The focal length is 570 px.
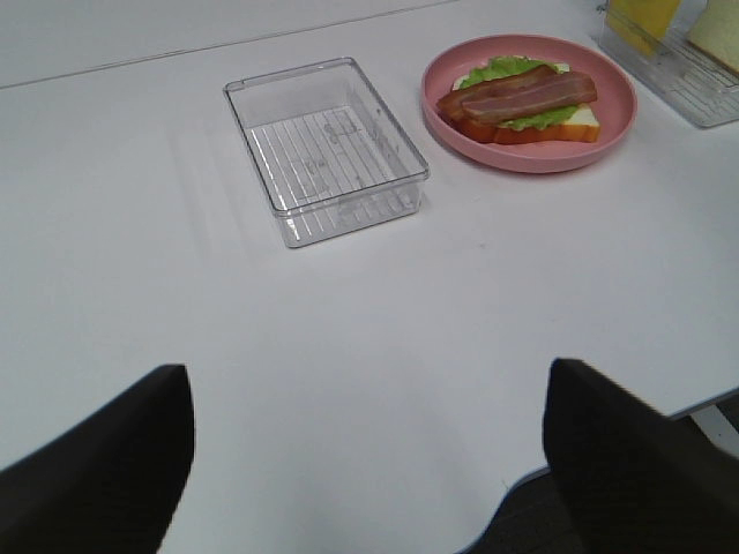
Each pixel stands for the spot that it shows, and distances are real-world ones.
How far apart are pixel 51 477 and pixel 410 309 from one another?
36.4 centimetres

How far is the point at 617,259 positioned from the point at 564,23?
1.260 feet

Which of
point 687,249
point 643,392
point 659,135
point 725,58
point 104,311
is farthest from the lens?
point 725,58

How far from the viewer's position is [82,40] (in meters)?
0.692

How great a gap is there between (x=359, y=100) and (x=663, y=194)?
0.297m

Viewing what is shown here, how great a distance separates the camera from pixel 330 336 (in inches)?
16.43

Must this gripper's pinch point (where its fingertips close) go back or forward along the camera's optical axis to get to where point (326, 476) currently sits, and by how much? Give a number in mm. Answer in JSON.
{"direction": "forward", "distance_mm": 230}

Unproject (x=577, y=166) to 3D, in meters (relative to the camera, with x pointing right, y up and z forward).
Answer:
(0.192, 0.078, 0.522)

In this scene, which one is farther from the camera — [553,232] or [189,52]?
[189,52]

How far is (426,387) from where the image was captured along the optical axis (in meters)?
0.390

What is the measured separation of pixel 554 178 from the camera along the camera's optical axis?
1.731ft

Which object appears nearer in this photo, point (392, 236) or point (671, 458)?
point (671, 458)

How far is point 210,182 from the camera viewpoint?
527 mm

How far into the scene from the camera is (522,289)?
44.5cm

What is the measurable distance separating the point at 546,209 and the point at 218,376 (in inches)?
12.10

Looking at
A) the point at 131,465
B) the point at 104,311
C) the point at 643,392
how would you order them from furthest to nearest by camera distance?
the point at 104,311 > the point at 643,392 > the point at 131,465

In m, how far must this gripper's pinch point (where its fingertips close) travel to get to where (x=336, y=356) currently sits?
0.290

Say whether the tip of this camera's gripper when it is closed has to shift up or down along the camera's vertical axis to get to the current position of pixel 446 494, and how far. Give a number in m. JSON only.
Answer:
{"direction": "down", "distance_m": 0.114}

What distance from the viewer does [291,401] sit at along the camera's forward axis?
384mm

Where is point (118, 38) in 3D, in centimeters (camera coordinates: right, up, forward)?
(-30.1, 25.8, 69.6)

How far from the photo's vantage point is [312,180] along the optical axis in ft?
1.734

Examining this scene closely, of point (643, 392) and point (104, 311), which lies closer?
point (643, 392)

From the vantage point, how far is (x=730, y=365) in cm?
40.0

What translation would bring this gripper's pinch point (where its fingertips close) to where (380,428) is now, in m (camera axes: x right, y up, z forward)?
(0.009, -0.083, 0.250)

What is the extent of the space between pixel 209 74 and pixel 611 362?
19.95 inches

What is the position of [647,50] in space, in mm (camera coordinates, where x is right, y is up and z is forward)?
(294, 212, 605)

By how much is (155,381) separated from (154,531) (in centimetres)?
2.6
